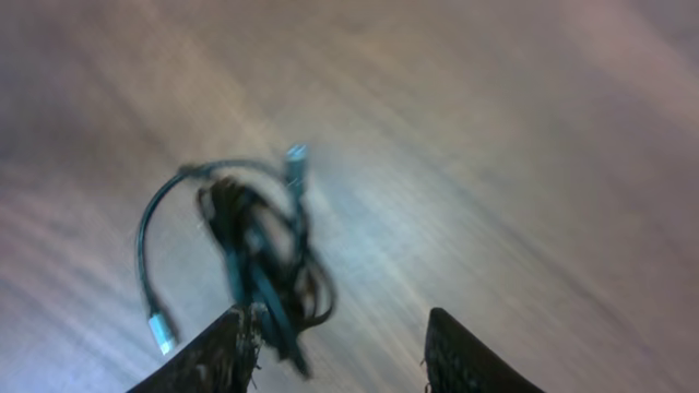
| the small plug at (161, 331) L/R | Left |
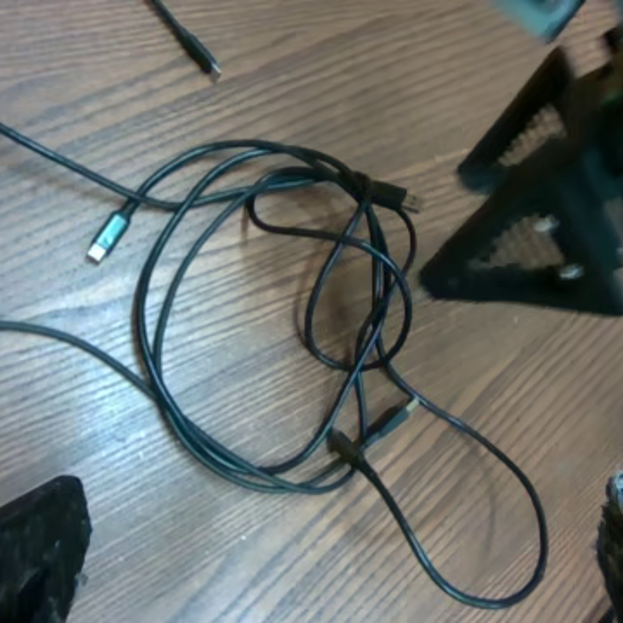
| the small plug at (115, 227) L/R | Left |
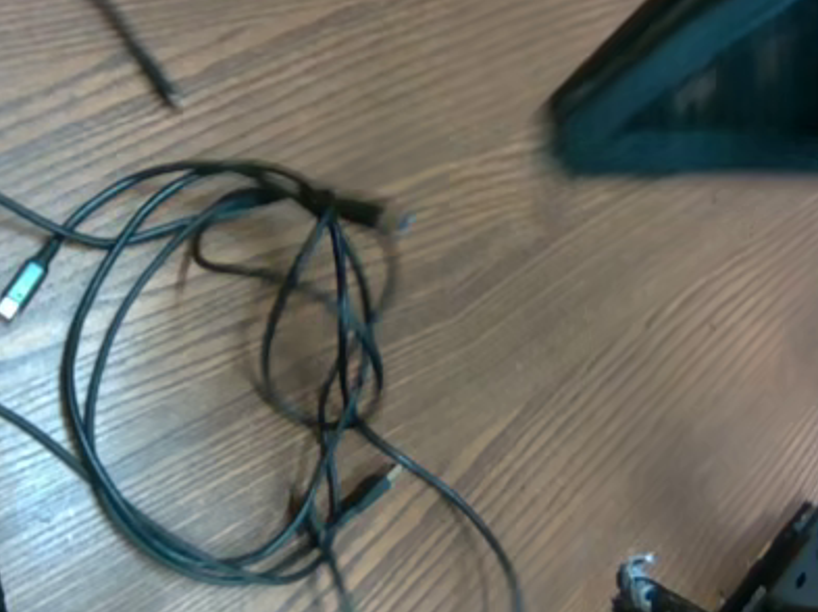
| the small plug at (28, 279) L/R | Left |
